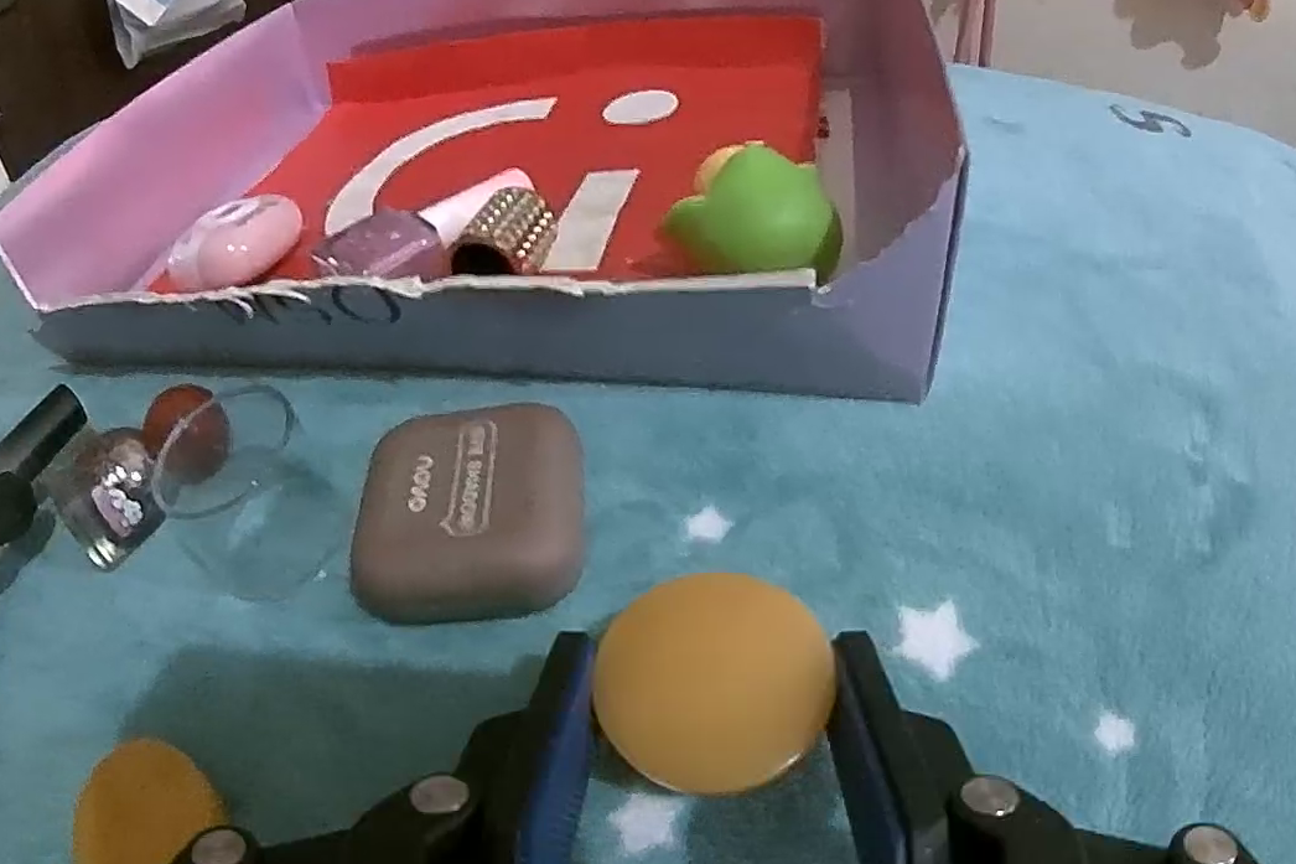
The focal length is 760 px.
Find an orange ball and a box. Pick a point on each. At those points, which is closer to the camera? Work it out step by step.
Orange ball: at (715, 681), depth ≈ 10.8 cm
Box: at (511, 346), depth ≈ 18.0 cm
Compare the depths: 10.8 < 18.0
Closer to the camera: orange ball
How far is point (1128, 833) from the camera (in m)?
0.109
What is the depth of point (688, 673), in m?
0.109
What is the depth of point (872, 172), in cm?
25.5
